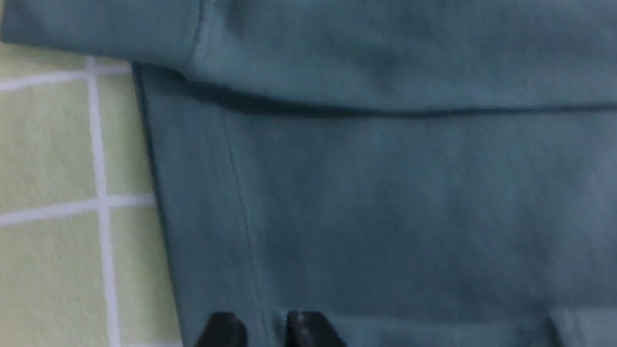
1. Compute the depth of the surface at [264, 273] in camera coordinates. Give it in centimeters. Digits only.
19.5
2. Can you measure the surface at [406, 68] to the surface at [340, 183]? Give it in centimeters. Digits only.
3.9
3. Judging from the image, how far is the surface at [264, 273] from the surface at [119, 296]? Give it in centimeters. Digits only.
4.1
4. what depth is the surface at [340, 183] at
Give it in centimeters. Digits only.
20.2
5. i need the depth for the surface at [96, 254]
Give it in centimeters. Digits only.
19.7
6. what is distance of the surface at [490, 312] to the camera
Give it in centimeters. Digits only.
19.0
7. Depth estimate for the surface at [119, 296], please. Give it in centimeters. Digits only.
19.3
